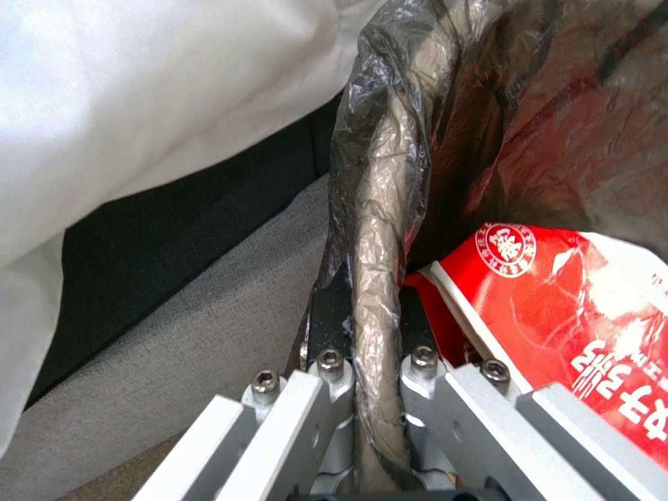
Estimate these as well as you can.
Along the camera's viewing axis, point (x=108, y=175) is 140 millimetres out.
Along the camera's viewing axis, point (x=83, y=104) is 116 millimetres out.
Along the camera's viewing axis, point (x=211, y=121) is 166 millimetres out.
Along the camera's viewing axis, point (x=25, y=221) is 125 millimetres out.
Along the camera's viewing axis, point (x=378, y=321) is 98 millimetres out.
Along the camera's viewing axis, point (x=93, y=112) is 120 millimetres out.
In the real scene, point (x=378, y=321) and point (x=211, y=121) are separated by 118 millimetres, point to point.
